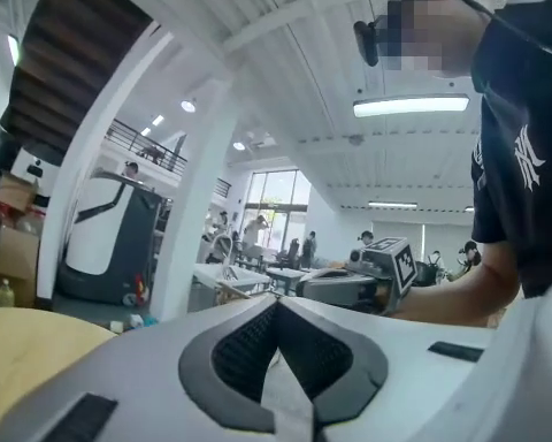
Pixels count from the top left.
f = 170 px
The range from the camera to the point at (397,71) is 1.160 m.
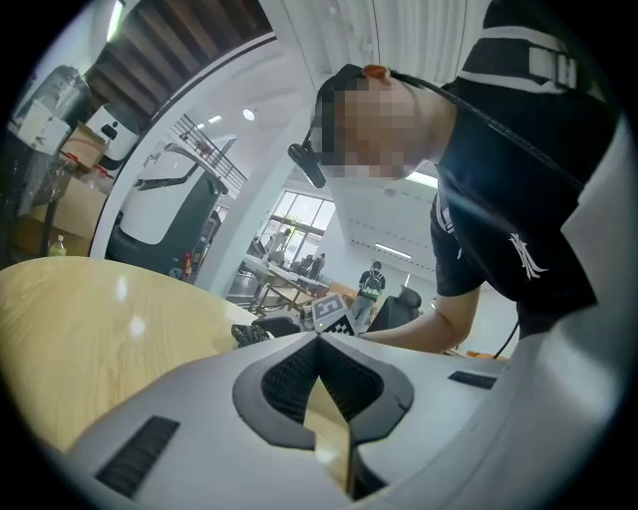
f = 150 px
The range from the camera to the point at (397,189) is 2.454 m.
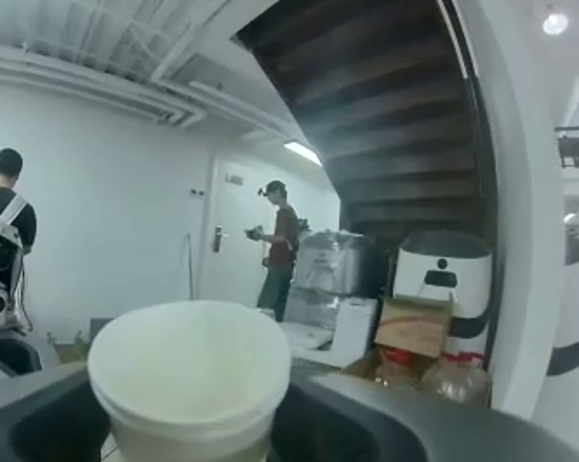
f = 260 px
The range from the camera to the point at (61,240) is 1.743 m.
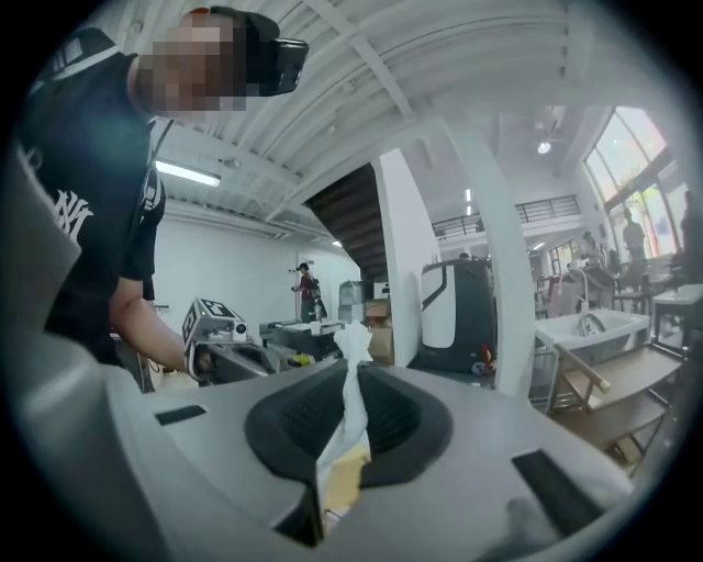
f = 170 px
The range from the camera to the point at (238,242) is 2.951 m.
